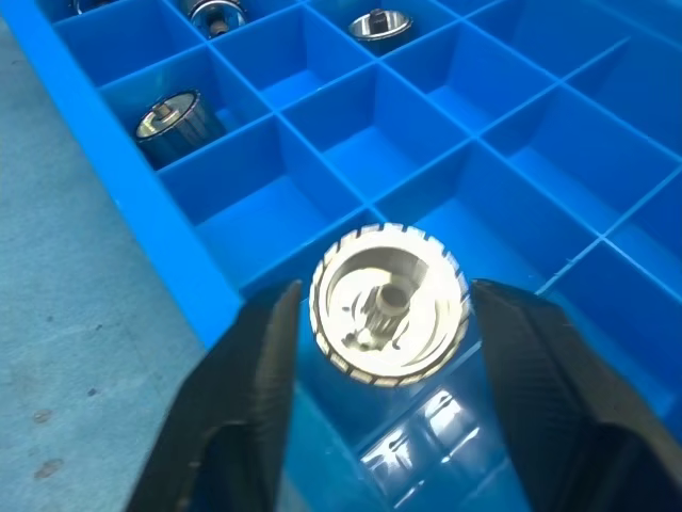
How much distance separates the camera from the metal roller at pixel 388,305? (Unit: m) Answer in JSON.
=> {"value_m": 0.107}
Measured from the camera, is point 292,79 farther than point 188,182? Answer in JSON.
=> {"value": true}
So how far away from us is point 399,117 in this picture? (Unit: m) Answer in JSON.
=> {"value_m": 0.190}
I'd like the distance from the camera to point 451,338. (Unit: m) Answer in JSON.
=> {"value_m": 0.101}
